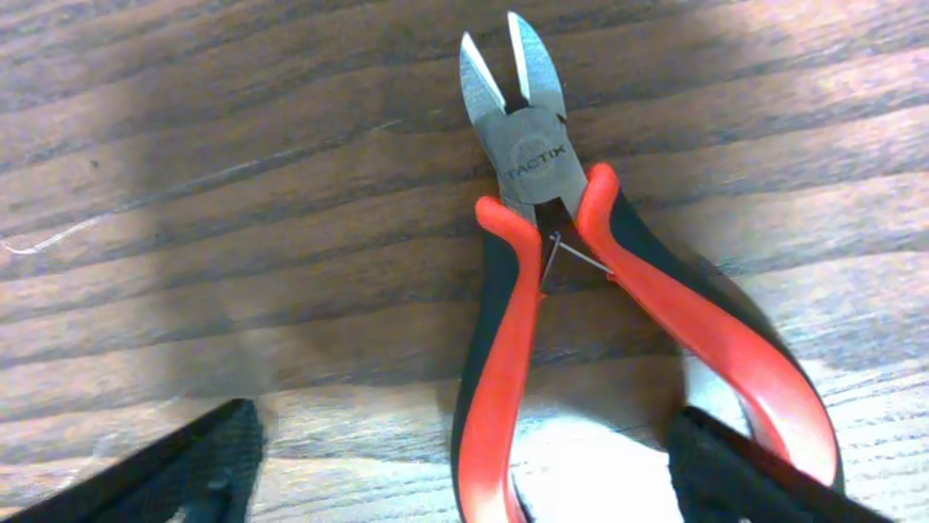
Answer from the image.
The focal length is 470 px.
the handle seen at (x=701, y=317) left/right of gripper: Right.
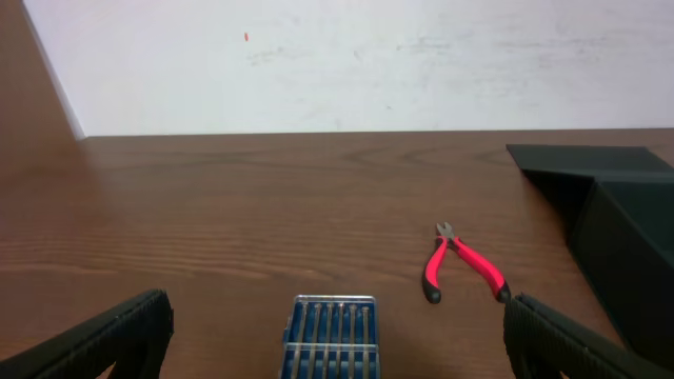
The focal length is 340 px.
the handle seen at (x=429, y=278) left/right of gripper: Right.
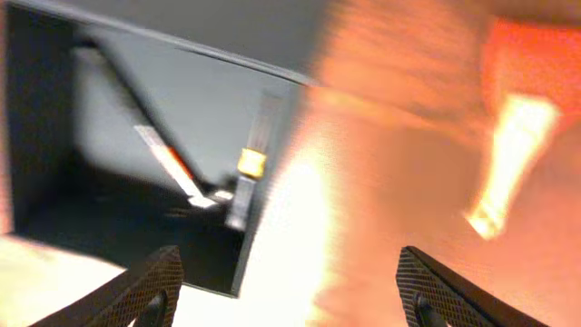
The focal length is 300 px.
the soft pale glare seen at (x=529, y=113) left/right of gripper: Right.
